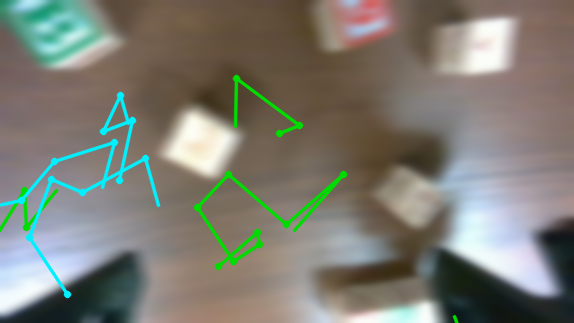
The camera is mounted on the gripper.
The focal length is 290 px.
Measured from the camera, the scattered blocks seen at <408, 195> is 0.20 m away.
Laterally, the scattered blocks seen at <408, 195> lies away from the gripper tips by 0.08 m right.
